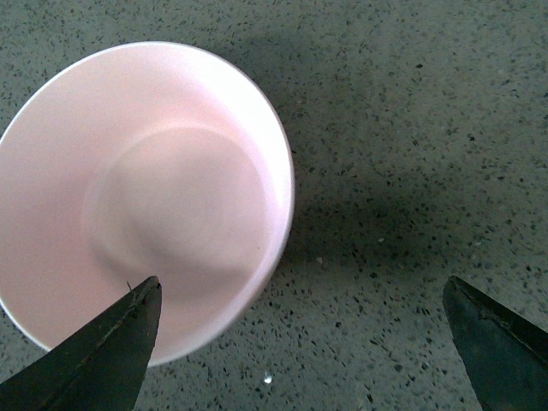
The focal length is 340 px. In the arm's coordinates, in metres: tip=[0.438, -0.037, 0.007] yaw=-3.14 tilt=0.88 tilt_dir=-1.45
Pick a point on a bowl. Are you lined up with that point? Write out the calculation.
Bowl: at (145, 163)
Going straight down, the gripper lands at: (307, 300)
Offset right in the image ≈ -0.079 m
Offset up in the image ≈ 0.064 m
Image right, in the arm's axes = (cos(yaw), sin(yaw)) = (cos(-3.14), sin(-3.14)) = (-1.000, -0.002)
Image up, in the arm's axes = (-sin(yaw), cos(yaw)) = (0.002, -1.000)
Move = offset right × image right + offset up × image up = -0.079 × (-1.000, -0.002) + 0.064 × (0.002, -1.000) = (0.079, -0.064) m
Target = tip + move = (0.438, -0.037) + (0.079, -0.064) = (0.517, -0.101) m
Length of the move = √(0.079² + (-0.064)²) = 0.102 m
Lined up (within 0.02 m)? 0.102 ≥ 0.02, so no
